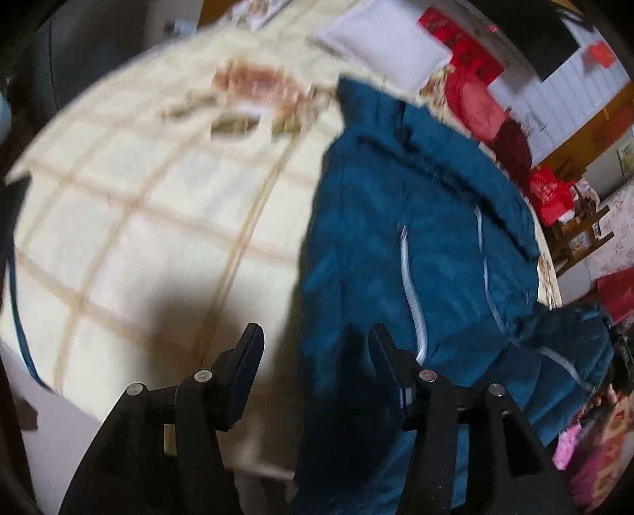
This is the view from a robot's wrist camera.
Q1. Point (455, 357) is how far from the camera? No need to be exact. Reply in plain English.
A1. I'd say 18 centimeters.

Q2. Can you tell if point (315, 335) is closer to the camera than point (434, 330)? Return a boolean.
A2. True

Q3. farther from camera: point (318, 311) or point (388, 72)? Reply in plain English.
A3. Point (388, 72) is the farther one.

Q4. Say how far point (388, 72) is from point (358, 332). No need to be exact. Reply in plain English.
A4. It comes to 80 centimeters.

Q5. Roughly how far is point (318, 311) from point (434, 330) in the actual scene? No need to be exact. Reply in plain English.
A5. The distance is about 12 centimeters.

